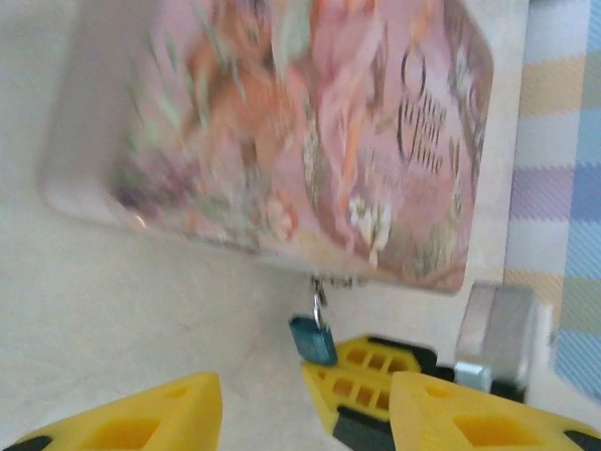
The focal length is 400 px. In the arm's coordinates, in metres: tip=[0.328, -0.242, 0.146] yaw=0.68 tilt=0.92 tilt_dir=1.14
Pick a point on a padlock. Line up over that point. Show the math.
Padlock: at (311, 332)
Spot straight below the gripper: (85, 306)
Gap right in the image ≈ 0.088 m
Gap up in the image ≈ -0.022 m
Image right, in the arm's axes = (cos(yaw), sin(yaw)) = (cos(0.68), sin(0.68)) = (0.778, 0.629)
Image up, in the arm's axes = (-sin(yaw), cos(yaw)) = (-0.629, 0.778)
Move = gap right · image right + gap up · image up = 0.088 · (0.778, 0.629) + (-0.022) · (-0.629, 0.778) = (0.082, 0.038) m
Goal = tip + move = (0.328, -0.242) + (0.082, 0.038) = (0.410, -0.204) m
Length of the move = √(0.082² + 0.038²) = 0.090 m
Already lined up (within 0.02 m)? 0.090 ≥ 0.02, so no
